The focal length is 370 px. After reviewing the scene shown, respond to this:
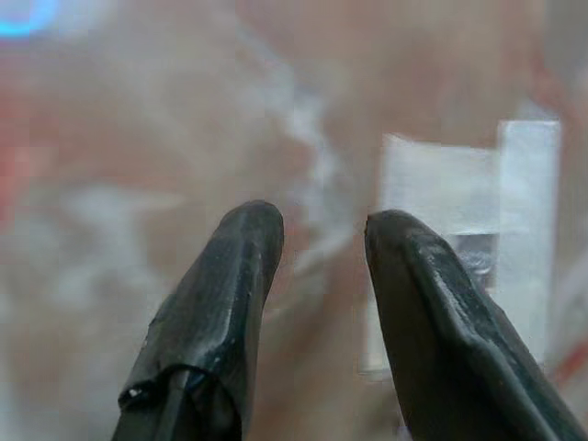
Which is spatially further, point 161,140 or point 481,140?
point 481,140

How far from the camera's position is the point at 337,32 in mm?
115

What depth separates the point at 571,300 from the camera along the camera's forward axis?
168 millimetres

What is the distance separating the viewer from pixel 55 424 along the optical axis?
0.103m

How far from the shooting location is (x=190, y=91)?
10.4cm

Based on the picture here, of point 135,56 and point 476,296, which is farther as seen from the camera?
point 135,56

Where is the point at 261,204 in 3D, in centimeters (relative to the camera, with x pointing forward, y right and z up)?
(11.1, -0.8, 0.4)

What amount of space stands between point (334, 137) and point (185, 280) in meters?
0.073

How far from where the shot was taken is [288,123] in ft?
0.376

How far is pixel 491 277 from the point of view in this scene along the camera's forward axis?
14.8 cm

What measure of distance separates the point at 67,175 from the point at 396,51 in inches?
4.22

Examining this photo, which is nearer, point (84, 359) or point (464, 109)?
point (84, 359)

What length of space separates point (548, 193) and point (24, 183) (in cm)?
18.7

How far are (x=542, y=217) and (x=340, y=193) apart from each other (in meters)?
0.096

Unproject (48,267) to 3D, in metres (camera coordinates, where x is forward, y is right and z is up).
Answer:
(0.098, -0.064, -0.013)

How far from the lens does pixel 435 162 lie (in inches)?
5.18

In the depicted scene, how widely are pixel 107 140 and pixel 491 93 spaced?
0.133 metres

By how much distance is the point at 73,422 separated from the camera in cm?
10.4

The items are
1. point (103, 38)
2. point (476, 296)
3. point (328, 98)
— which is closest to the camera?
point (476, 296)

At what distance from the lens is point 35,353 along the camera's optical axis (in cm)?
9.9

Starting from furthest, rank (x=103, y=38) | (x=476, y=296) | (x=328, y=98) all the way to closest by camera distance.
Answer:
(x=328, y=98), (x=103, y=38), (x=476, y=296)

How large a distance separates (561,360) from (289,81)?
18.2 centimetres

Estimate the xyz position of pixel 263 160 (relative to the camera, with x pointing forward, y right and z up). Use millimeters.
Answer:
(113, -8, 18)
